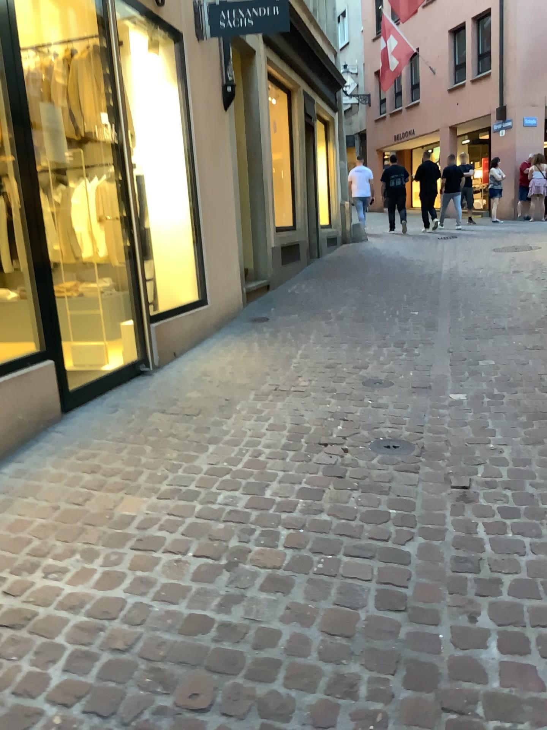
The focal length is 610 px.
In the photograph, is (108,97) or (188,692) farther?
(108,97)

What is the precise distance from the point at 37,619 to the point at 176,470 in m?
0.93

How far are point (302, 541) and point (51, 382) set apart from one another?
1726 mm

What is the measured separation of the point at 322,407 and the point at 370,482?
874 mm

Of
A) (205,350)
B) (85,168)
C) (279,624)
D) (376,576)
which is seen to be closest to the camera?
(279,624)

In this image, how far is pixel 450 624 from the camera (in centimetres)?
165

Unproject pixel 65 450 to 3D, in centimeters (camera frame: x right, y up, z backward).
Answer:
(-95, -43, -280)

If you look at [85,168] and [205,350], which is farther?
[205,350]

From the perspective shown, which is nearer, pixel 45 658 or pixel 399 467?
pixel 45 658

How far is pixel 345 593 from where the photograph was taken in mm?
1796

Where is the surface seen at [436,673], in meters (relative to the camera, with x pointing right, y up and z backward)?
(0.40, -0.78, -1.50)

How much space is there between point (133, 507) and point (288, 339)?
8.68 ft

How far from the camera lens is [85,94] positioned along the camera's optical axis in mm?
3711

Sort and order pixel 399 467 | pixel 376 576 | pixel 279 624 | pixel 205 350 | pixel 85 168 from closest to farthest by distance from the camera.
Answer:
1. pixel 279 624
2. pixel 376 576
3. pixel 399 467
4. pixel 85 168
5. pixel 205 350

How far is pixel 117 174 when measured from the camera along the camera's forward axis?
3982 millimetres

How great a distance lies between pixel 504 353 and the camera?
4.03 m

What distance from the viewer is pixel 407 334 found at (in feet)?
15.7

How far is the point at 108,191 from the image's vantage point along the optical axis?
12.9 feet

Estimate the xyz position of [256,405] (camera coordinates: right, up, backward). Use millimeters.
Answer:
(-88, -264, -3359)

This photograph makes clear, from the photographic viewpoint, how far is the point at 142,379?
3879 mm

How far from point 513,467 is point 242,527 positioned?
1122 millimetres

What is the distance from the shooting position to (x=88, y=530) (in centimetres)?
218

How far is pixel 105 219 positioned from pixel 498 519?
3006mm
